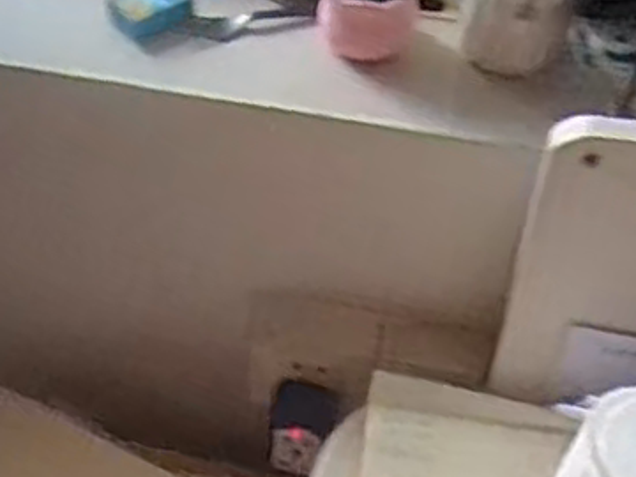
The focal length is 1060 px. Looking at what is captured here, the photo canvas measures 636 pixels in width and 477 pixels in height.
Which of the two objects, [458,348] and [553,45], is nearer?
[553,45]

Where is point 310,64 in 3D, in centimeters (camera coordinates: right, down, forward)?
(-0.5, -10.6, 65.1)

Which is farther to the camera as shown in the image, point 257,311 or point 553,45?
point 257,311

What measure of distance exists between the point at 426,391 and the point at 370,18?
22.2cm

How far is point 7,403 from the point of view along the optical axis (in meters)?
0.78

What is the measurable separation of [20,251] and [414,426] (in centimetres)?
31.7

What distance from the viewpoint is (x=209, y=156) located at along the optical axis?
2.448ft

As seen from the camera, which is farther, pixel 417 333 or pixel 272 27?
pixel 417 333

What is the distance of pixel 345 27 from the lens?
0.62 meters

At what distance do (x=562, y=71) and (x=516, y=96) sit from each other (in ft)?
0.11

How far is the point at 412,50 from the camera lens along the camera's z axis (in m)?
0.64

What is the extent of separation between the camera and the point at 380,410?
0.63 metres

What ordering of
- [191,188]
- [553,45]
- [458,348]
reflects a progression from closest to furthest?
[553,45], [458,348], [191,188]

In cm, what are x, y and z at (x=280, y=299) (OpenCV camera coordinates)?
(-2.8, 4.4, 76.4)

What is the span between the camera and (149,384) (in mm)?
789

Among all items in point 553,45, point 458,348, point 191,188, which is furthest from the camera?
point 191,188

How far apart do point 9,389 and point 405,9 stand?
40.5cm

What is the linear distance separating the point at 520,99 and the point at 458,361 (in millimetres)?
169

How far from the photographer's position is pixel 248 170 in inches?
29.31

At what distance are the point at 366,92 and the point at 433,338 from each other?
168mm

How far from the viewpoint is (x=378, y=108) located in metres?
0.67

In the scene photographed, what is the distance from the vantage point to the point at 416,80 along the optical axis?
2.144ft

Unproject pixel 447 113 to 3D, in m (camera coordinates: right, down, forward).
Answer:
(0.081, -0.078, 0.668)
